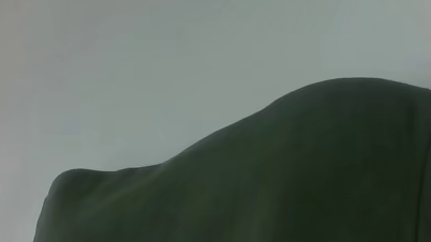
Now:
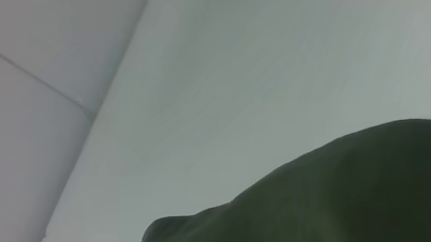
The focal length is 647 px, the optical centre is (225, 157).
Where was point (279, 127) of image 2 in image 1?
[252, 60]
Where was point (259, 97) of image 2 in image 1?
[229, 9]
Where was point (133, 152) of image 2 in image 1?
[64, 24]
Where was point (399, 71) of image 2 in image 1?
[414, 38]
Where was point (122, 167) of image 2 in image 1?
[50, 39]
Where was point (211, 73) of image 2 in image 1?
out of view
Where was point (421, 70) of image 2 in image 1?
out of view
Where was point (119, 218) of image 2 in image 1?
[44, 105]
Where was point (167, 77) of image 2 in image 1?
out of view
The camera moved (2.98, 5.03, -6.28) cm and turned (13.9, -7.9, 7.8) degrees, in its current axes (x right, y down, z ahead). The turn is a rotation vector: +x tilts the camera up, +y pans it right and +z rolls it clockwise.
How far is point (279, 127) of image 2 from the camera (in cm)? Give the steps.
In image 1: (252, 60)
Lens distortion: small
With the camera's turn undone = (252, 60) rotated by (-13.9, 7.9, -7.8) degrees = (339, 208)
Disparity in y = 208 - 127 = 81 px
Pixels from centre = 208 - 157 = 51 px
Depth = (focal length * move down - pixels from centre * move ahead) / disparity = (647 * 5.03 - 51 * (-6.28)) / 81 = (3254.41 - (-320.28)) / 81 = 3574.69 / 81 = 44.1 cm
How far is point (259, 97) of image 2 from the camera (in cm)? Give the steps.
In image 1: (229, 9)
Lens distortion: small
With the camera's turn undone = (229, 9) rotated by (-13.9, 7.9, -7.8) degrees = (308, 162)
Disparity in y = 162 - 97 = 65 px
Pixels from centre = 162 - 157 = 5 px
Depth = (focal length * move down - pixels from centre * move ahead) / disparity = (647 * 5.03 - 5 * (-6.28)) / 65 = (3254.41 - (-31.4)) / 65 = 3285.81 / 65 = 50.6 cm
